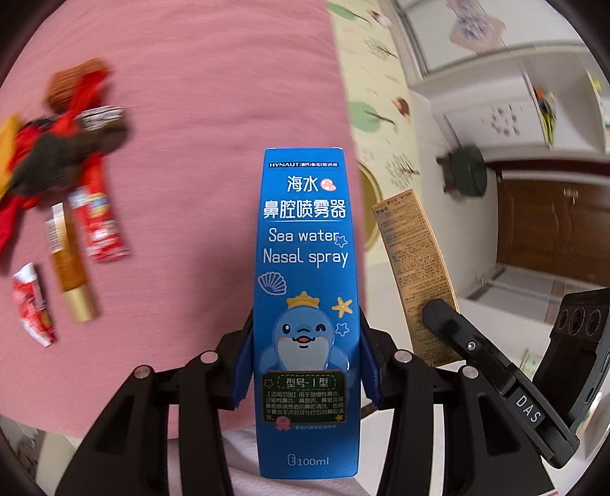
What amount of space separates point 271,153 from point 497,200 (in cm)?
256.6

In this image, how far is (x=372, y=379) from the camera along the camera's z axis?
72 millimetres

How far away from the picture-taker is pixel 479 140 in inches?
40.48

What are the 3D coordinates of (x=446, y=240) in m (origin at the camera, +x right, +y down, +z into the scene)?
(0.892, -0.091, 1.302)

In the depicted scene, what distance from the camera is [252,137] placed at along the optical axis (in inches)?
8.94

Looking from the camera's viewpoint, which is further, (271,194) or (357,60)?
(357,60)

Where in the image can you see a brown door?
(553,225)

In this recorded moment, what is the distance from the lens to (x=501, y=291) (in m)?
1.387

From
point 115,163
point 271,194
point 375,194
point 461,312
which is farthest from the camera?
point 461,312

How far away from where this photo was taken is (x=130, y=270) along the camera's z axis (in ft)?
0.599

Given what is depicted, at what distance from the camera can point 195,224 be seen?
21.1cm

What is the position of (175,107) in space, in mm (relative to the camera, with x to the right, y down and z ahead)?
(-138, -155, 181)

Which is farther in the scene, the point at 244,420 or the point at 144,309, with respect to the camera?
the point at 244,420

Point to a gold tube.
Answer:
[69,263]

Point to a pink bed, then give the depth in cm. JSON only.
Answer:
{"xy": [191, 115], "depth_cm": 19.1}

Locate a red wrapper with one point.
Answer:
(97, 221)

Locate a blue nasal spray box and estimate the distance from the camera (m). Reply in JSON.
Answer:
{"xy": [307, 267], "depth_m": 0.099}

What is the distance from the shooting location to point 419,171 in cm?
110.3

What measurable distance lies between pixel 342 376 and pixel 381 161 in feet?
3.472

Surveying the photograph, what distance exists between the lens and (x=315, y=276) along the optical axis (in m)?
0.098

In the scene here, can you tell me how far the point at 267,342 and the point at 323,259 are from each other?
42mm

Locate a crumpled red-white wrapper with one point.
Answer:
(32, 305)
